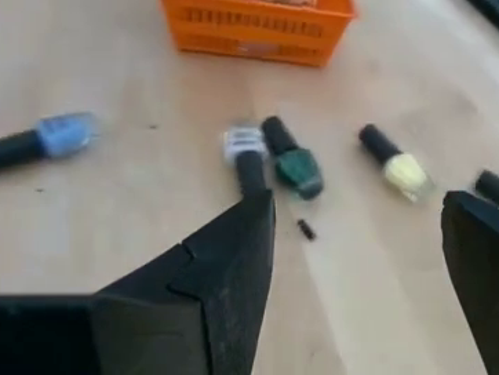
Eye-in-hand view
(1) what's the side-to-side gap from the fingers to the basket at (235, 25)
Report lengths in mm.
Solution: 71 millimetres to the left
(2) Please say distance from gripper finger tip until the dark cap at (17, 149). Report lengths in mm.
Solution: about 220 millimetres
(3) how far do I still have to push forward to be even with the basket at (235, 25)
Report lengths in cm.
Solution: about 24.9 centimetres
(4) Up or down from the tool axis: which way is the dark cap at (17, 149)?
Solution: down
